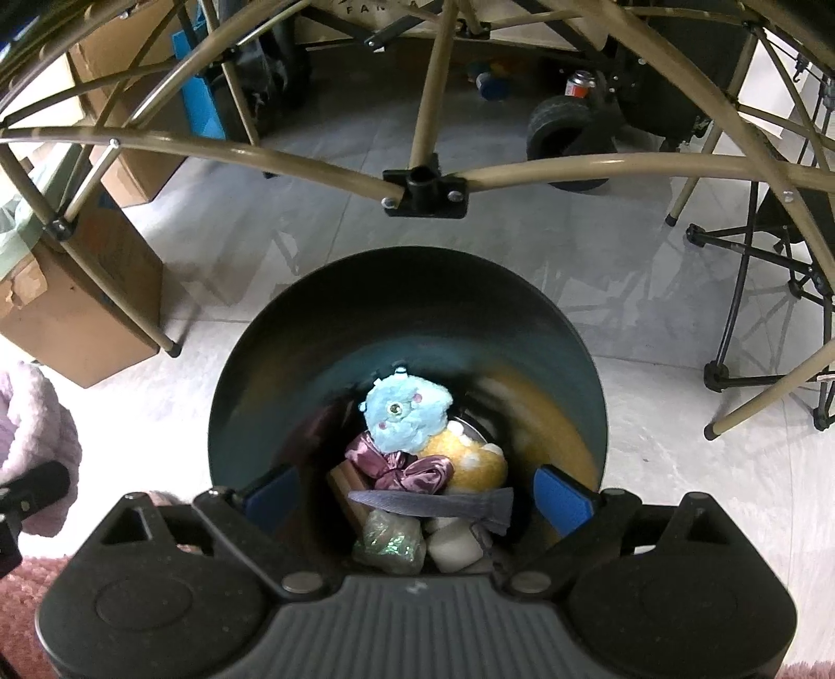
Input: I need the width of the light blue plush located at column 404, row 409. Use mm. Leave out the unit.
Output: 86
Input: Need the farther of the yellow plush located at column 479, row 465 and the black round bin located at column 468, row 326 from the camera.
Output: yellow plush
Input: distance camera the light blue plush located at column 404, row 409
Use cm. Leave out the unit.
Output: 38.2
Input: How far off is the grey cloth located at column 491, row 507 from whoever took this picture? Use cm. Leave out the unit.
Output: 32.8
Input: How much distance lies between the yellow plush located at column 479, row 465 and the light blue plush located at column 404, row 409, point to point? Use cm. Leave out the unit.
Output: 10.1
